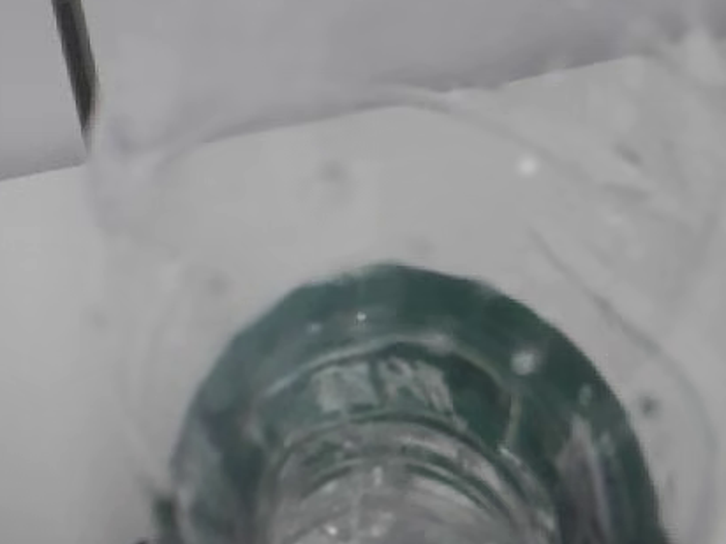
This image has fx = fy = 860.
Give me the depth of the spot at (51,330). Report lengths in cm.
24.0 centimetres.
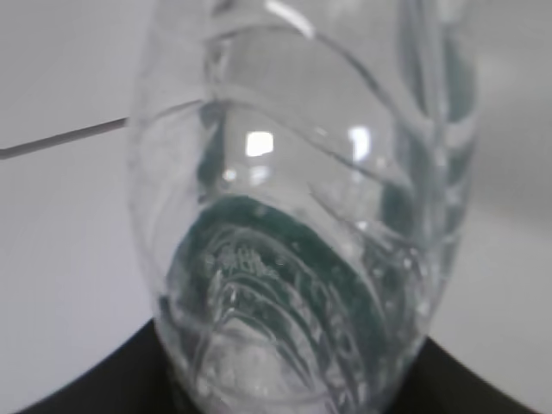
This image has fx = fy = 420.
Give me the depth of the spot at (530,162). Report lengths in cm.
22.5 centimetres.
